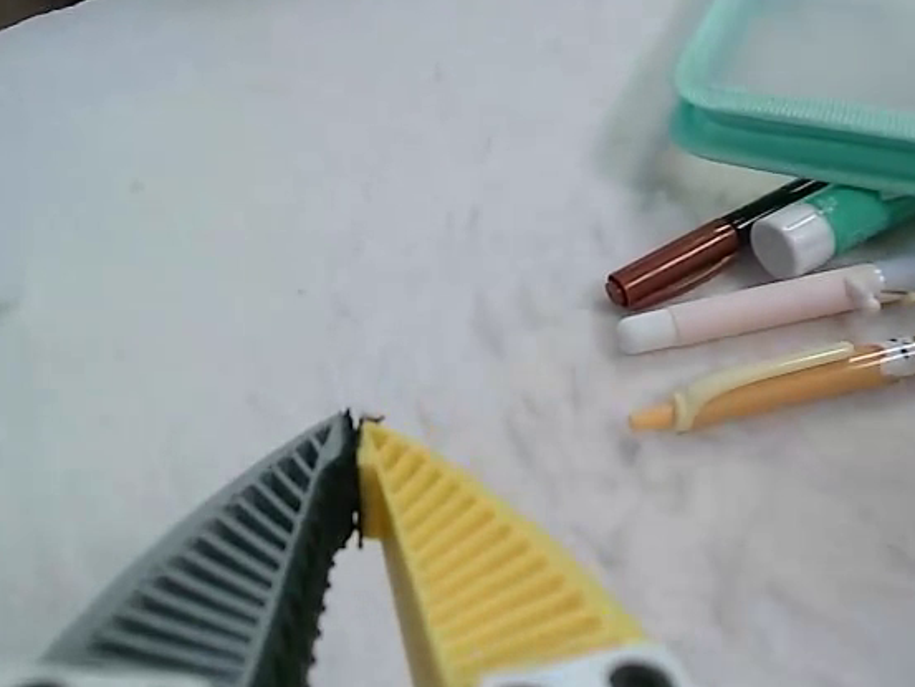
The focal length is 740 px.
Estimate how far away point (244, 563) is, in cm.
9.6
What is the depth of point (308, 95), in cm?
33.2
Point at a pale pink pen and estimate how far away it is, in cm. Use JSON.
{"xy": [752, 312], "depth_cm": 20.5}
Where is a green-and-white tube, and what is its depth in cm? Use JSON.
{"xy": [834, 229], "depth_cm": 20.6}
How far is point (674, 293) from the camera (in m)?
0.221
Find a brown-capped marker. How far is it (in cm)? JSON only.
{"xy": [694, 255], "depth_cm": 21.8}
